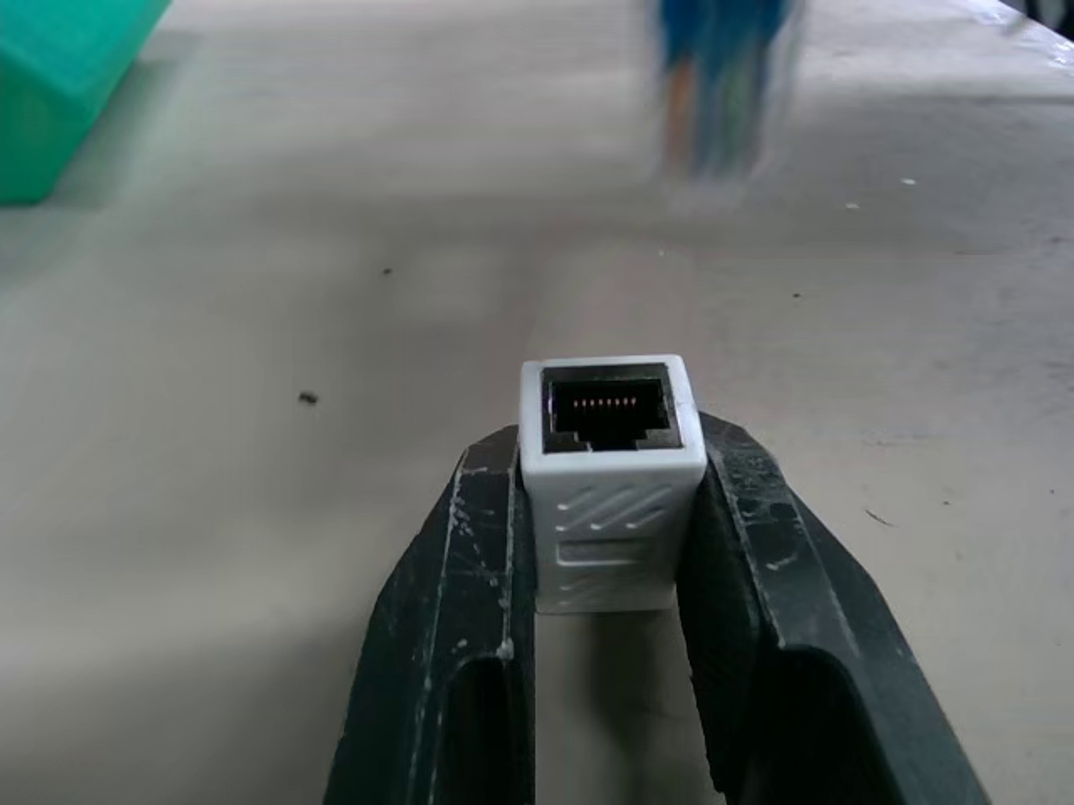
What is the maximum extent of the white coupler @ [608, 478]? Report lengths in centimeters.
I'd put the white coupler @ [608, 478] at 3.5 centimeters.
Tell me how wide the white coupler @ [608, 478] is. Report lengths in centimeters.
Best guess: 2.0 centimeters.
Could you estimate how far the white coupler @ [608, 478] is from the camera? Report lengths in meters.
That's 0.076 meters.
